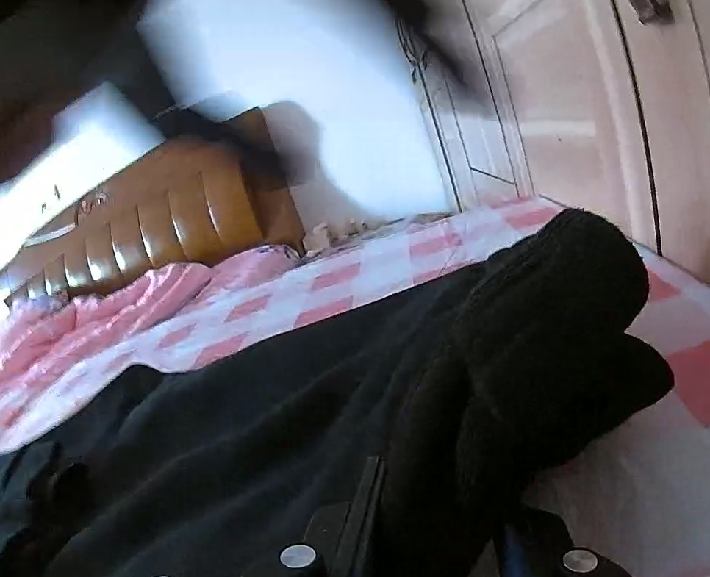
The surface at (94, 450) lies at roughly 0.283 m from the camera.
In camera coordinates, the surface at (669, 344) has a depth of 0.185 m.
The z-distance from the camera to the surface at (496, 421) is 0.087 m.
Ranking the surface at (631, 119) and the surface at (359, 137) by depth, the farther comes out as the surface at (359, 137).
